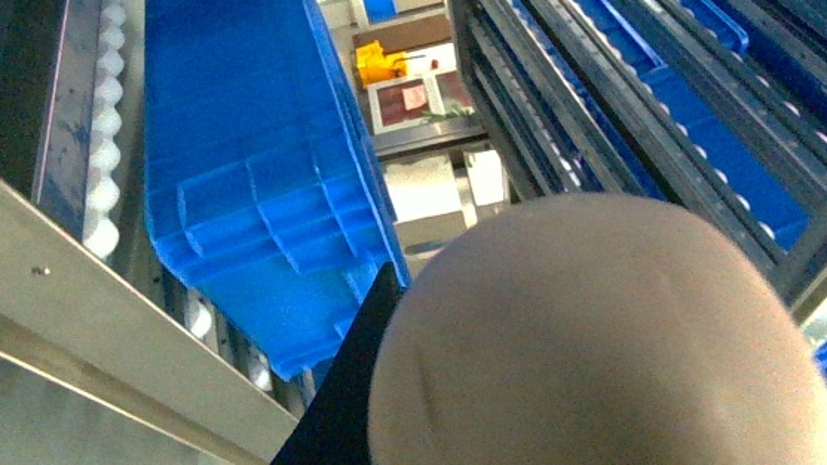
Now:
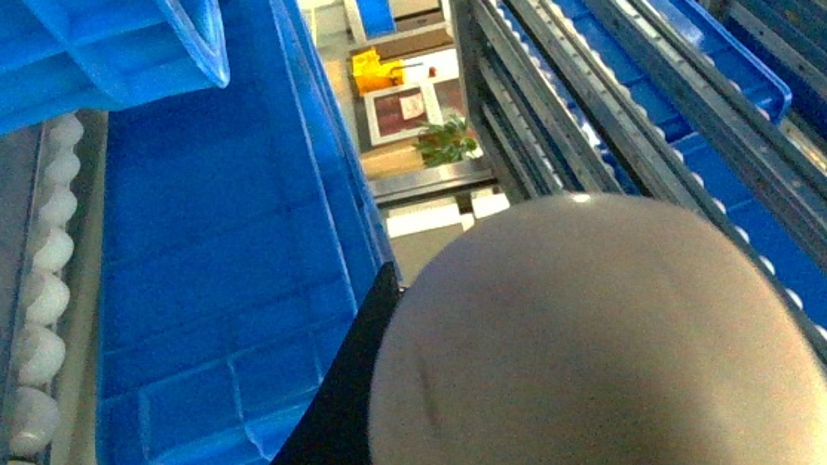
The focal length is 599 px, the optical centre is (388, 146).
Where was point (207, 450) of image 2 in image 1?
[229, 227]
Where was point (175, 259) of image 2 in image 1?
[203, 104]
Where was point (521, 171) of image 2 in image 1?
[509, 123]
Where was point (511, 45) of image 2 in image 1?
[497, 0]
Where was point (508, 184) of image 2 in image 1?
[497, 139]
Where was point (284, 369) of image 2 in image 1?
[288, 167]
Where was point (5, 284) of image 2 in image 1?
[86, 71]
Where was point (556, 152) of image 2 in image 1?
[537, 96]
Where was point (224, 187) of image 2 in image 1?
[242, 55]
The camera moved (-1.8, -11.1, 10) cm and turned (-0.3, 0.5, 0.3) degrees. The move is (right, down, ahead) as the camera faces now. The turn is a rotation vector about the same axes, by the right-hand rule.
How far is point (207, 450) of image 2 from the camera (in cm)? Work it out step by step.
Match in image 1: (229, 227)
Lens distortion: small
Without the rotation = (229, 227) rotated by (0.3, -0.5, -0.3) degrees = (224, 225)
Parallax in y = 225 - 450 = -225 px
Pixels from centre = 225 - 146 = 79 px
Depth = (focal length · move down - pixels from centre · move ahead) / parallax = (599 · (-11.1) - 79 · 10) / (-225) = (-6648.9 - 790) / (-225) = -7438.9 / (-225) = 33.1 cm
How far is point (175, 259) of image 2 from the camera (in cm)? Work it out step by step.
Match in image 1: (203, 104)
Lens distortion: small
Without the rotation = (203, 104) rotated by (0.3, -0.5, -0.3) degrees = (197, 102)
Parallax in y = 102 - 259 = -157 px
Pixels from centre = 102 - 146 = -44 px
Depth = (focal length · move down - pixels from centre · move ahead) / parallax = (599 · (-11.1) - (-44) · 10) / (-157) = (-6648.9 - (-440)) / (-157) = -6208.9 / (-157) = 39.5 cm
